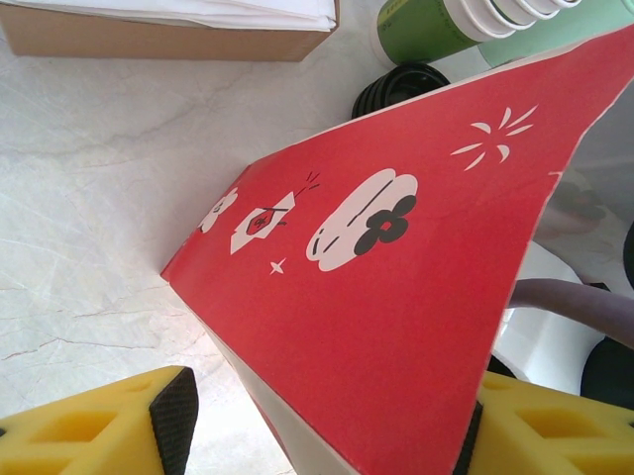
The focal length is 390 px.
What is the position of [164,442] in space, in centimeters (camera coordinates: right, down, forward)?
(-2.9, 4.0, 7.5)

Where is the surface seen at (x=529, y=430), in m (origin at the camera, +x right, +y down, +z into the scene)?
(0.034, 0.030, 0.060)

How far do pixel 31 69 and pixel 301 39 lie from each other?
177 mm

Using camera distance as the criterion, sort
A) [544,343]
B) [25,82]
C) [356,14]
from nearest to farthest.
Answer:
[544,343] < [25,82] < [356,14]

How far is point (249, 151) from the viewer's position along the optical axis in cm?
30.9

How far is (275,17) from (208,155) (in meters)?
0.107

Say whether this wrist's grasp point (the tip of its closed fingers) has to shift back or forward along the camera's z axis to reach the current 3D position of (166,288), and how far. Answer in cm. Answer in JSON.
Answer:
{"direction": "forward", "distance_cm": 18.5}

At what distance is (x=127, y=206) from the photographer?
0.265m

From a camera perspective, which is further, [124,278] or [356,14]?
[356,14]

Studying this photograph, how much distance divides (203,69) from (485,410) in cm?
29.6

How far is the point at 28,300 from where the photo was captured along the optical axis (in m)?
0.237

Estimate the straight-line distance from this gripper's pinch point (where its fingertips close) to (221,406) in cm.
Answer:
23.4

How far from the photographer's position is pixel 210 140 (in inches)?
11.57

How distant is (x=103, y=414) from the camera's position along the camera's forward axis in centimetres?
6.8

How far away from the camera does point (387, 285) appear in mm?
81

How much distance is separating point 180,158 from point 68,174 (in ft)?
0.237

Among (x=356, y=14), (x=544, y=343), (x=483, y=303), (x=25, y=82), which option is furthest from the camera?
(x=356, y=14)

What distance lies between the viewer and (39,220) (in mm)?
240

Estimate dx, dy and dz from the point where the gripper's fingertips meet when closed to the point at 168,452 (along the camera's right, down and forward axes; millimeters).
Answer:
(-29, 8, -16)

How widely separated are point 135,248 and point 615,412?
0.877 feet

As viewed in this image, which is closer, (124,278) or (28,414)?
(28,414)

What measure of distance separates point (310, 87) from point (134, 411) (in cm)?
31.6

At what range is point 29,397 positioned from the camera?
23.7cm

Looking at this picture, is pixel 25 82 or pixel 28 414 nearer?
pixel 28 414

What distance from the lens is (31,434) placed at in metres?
0.061

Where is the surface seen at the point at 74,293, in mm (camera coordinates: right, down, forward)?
(-153, 35, 249)

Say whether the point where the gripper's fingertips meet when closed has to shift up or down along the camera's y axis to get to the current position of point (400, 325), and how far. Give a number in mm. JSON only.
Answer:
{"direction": "up", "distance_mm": 19}
